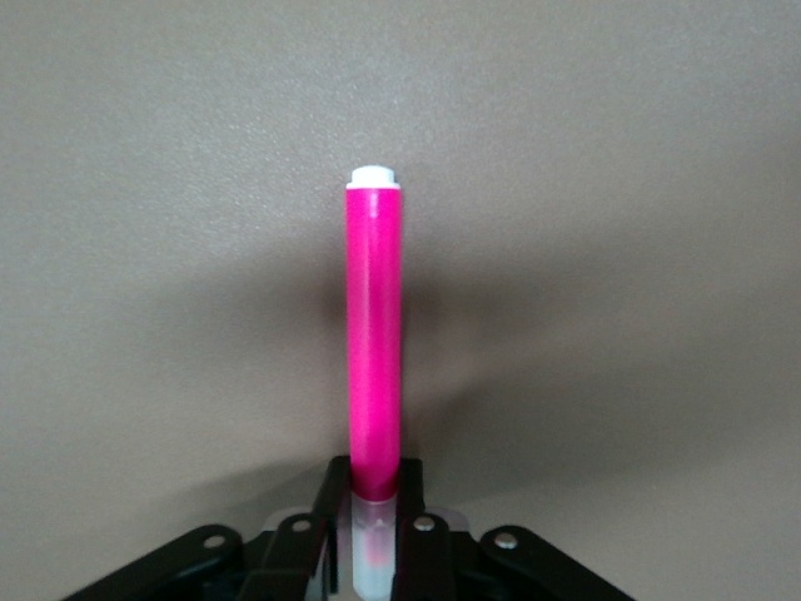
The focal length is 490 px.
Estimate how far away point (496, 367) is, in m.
0.14
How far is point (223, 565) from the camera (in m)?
0.11
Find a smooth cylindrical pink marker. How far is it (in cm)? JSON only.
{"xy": [373, 205], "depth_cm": 12.0}
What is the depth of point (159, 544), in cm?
14.9
